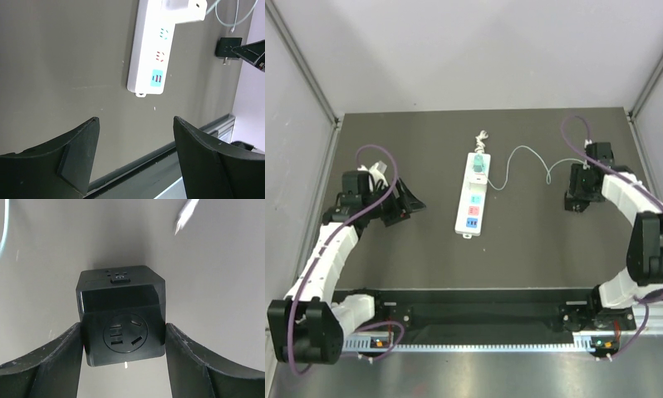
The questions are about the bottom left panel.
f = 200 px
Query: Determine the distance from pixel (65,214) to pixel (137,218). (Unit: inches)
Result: 2.4 in
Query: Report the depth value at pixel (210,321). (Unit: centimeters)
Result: 20.6 cm
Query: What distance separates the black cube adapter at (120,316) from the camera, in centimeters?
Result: 12.9 cm
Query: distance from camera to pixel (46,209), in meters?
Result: 0.169 m
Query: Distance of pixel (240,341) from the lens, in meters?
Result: 0.214 m
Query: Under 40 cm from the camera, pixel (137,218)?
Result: yes
